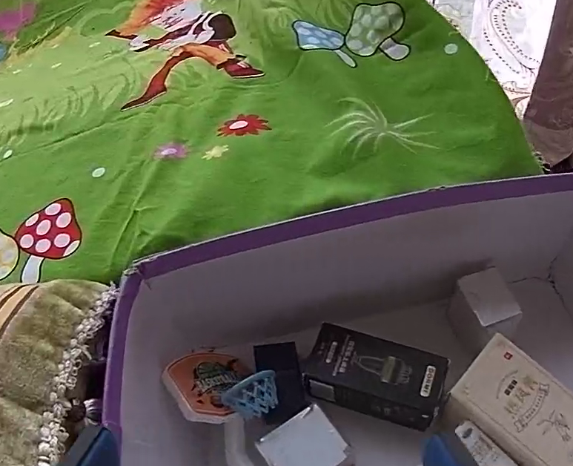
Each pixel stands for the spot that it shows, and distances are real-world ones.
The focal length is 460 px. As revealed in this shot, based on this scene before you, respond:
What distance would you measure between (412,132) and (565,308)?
0.179m

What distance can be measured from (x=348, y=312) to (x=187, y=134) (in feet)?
0.544

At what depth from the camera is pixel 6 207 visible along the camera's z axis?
0.977ft

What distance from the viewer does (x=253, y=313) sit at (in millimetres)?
283

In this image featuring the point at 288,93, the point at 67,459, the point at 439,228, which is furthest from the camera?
the point at 288,93

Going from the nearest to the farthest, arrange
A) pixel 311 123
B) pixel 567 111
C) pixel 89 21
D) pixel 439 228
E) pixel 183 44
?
pixel 439 228, pixel 311 123, pixel 183 44, pixel 89 21, pixel 567 111

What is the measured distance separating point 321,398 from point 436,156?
0.167m

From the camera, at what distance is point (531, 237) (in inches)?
11.03

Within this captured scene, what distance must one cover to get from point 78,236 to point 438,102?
9.84 inches

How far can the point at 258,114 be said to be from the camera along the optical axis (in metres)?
0.313

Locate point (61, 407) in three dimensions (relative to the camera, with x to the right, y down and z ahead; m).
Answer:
(-0.094, 0.070, 0.163)

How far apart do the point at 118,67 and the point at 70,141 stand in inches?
4.74

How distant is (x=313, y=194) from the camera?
253mm

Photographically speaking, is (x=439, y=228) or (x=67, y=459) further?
(x=439, y=228)

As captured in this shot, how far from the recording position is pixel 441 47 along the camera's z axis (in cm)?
30.4

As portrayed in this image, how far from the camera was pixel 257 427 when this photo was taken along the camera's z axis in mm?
261

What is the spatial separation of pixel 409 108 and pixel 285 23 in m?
0.129

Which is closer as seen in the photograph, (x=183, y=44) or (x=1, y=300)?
(x=1, y=300)

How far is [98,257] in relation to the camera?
24.9 centimetres

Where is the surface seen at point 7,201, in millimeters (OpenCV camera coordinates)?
(-210, -31, 301)

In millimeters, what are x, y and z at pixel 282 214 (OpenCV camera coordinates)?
(-2, -10, 246)

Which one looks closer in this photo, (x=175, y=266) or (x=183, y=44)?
(x=175, y=266)

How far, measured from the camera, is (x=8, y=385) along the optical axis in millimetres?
152
